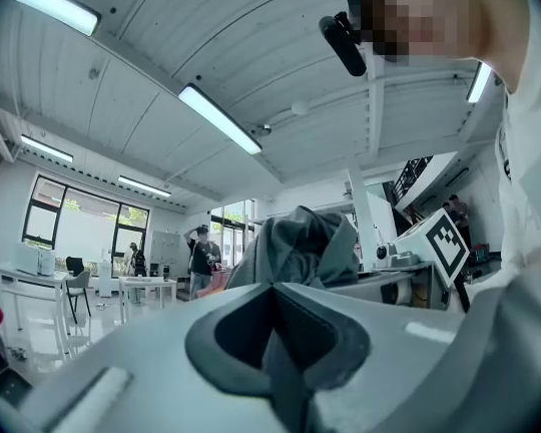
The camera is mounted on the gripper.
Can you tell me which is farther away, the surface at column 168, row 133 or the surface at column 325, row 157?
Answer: The surface at column 325, row 157
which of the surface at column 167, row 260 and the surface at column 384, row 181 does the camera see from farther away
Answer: The surface at column 384, row 181
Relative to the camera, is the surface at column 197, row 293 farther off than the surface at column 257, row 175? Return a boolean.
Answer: False
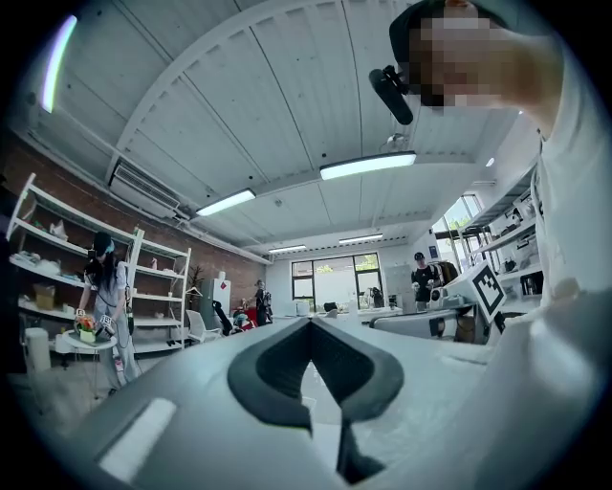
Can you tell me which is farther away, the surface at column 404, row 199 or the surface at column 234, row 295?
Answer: The surface at column 234, row 295
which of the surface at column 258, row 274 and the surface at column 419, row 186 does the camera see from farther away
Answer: The surface at column 258, row 274
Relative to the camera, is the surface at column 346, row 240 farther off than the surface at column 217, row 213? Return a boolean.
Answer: True
